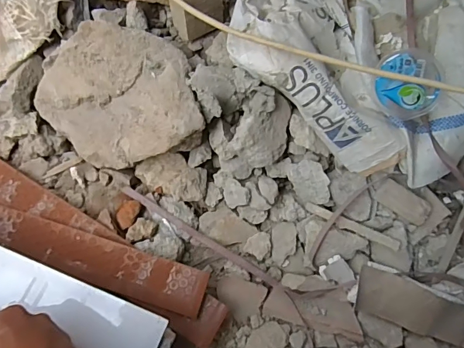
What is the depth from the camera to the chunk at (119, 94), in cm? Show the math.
Edges: (34, 104), (198, 104)
Real size across the line of sight ≈ 20.7 cm
Apparent size = 198 − 34 = 164 px
Focal length ≈ 400 px
Depth = focal length × real size ÷ apparent size = 400 × 20.7 ÷ 164 = 50.5 cm
